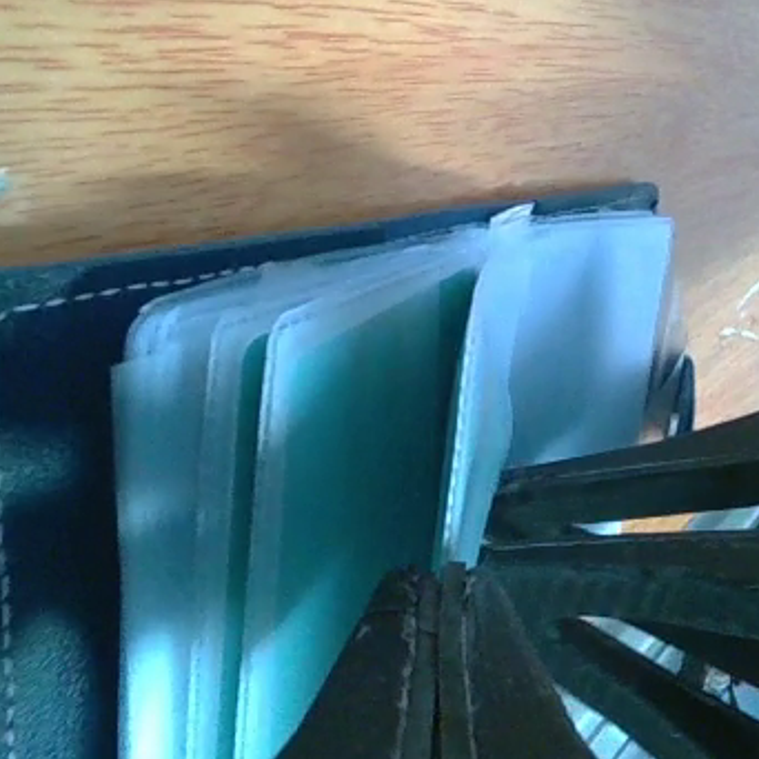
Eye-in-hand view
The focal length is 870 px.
1. Could you work out the full three-part move from my fingertips to the card holder at (32,336)?
(a) 3.9 cm to the left, 3.3 cm down and 0.2 cm forward
(b) 3.9 cm to the left, 3.3 cm up and 0.2 cm forward
(c) 3.9 cm to the right, 3.3 cm down and 0.2 cm forward
(d) 3.9 cm to the right, 3.3 cm up and 0.2 cm forward
(b)
